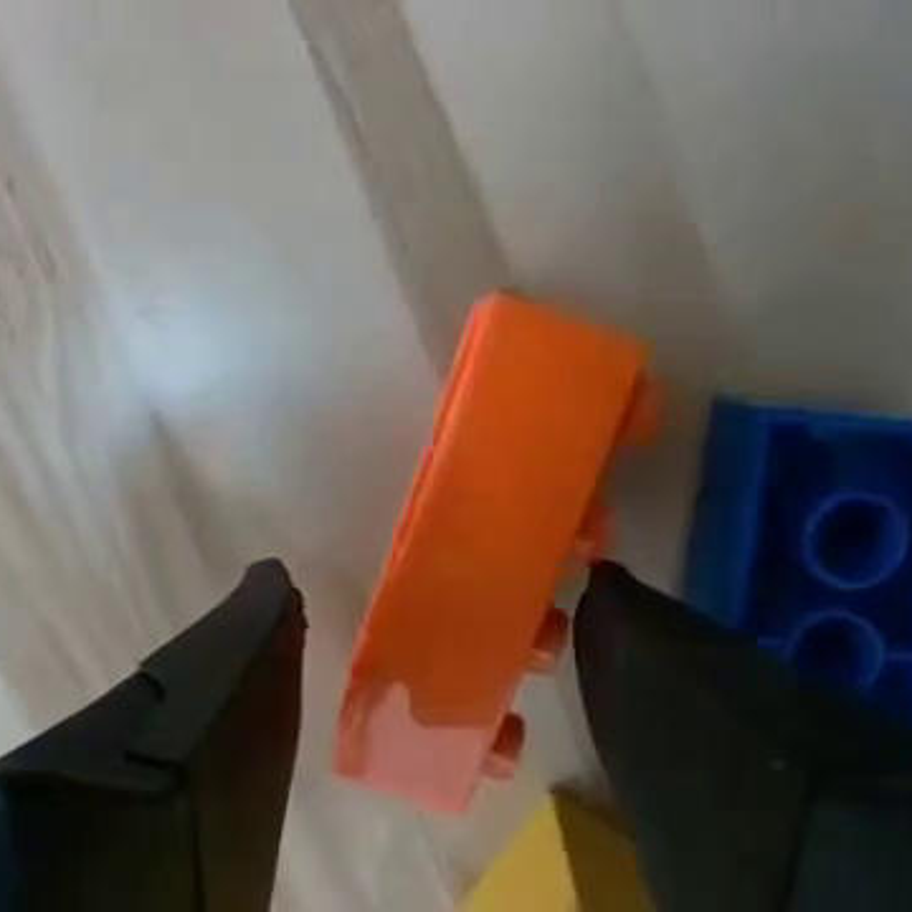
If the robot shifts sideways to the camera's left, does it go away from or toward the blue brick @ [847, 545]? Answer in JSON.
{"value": "away from"}

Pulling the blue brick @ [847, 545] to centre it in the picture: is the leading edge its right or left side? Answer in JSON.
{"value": "left"}

